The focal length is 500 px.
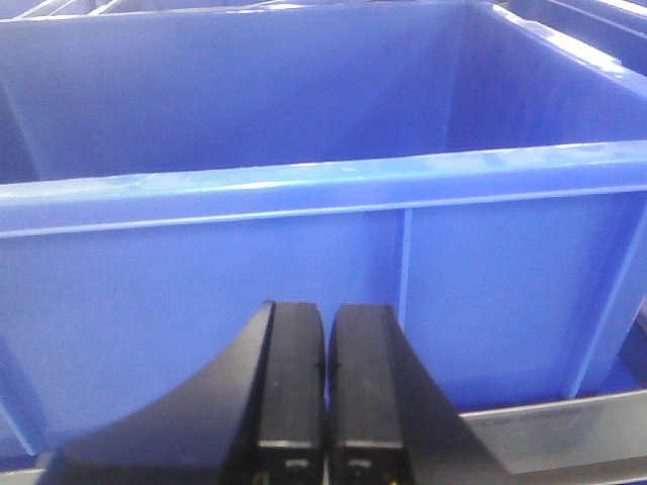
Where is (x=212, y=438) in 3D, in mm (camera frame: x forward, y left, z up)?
(65, 13, -28)

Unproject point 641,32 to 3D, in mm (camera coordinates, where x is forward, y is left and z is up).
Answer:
(366, -241, 137)

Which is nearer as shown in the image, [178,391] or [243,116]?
[178,391]

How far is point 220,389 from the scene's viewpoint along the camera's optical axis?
8.1 centimetres

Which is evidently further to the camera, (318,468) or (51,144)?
(51,144)

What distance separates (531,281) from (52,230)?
21.4 cm

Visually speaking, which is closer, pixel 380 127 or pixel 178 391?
pixel 178 391

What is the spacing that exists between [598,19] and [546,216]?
27.6cm

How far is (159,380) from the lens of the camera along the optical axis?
0.258m

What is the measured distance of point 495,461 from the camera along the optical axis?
0.226 ft

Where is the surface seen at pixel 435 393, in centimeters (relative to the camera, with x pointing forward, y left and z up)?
(8.6, -2.1, -3.0)

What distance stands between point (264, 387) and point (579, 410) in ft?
0.850

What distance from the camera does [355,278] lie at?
0.764ft

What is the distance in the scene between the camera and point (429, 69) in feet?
1.645

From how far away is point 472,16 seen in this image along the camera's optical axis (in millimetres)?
463

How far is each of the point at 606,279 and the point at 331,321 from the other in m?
0.135

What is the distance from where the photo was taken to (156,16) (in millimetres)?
454

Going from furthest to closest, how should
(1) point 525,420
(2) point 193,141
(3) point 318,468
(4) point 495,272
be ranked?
(2) point 193,141 → (1) point 525,420 → (4) point 495,272 → (3) point 318,468

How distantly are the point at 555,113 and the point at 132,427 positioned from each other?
1.067 ft

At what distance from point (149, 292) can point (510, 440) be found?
0.712ft

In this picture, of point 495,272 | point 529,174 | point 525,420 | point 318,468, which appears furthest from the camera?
point 525,420

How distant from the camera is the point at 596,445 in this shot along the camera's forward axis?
0.294 m

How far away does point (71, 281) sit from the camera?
0.713ft
